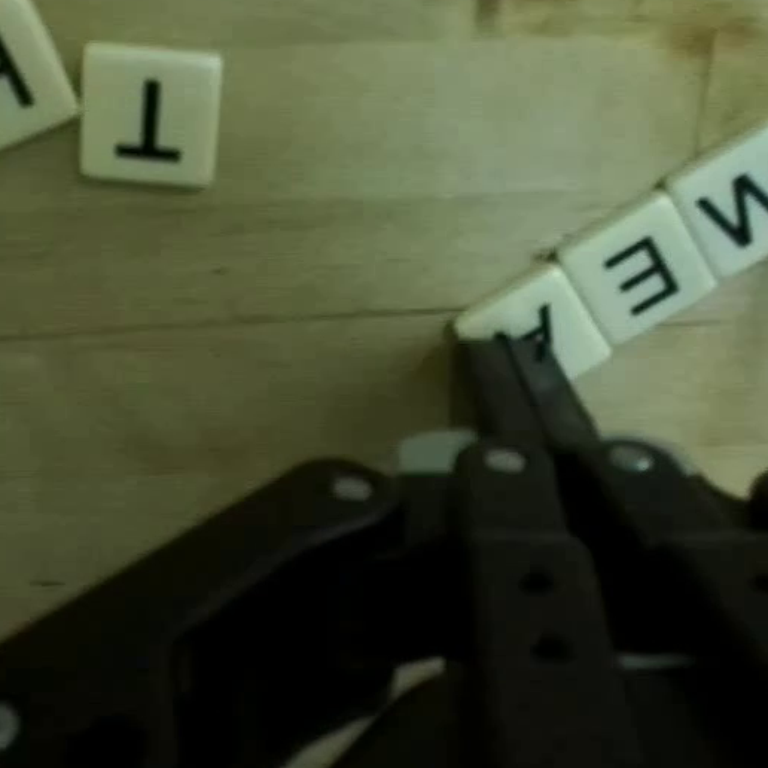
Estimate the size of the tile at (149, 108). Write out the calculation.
Physical span ~ 1.9 cm
Edges: (143, 183), (155, 48)
Span in the image = sqrt((155 - 143)**2 + (183 - 48)**2) = 136 px
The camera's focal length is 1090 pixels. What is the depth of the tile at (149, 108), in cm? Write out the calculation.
Distance = focal length * physical span / span in the image = 1090 * 1.9 / 136 = 15.2 cm
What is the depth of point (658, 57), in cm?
15.5
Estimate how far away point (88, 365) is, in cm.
17.1
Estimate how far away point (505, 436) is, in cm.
13.6
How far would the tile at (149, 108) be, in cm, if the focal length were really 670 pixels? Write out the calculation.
Distance = focal length * physical span / span in the image = 670 * 1.9 / 136 = 9.4 cm
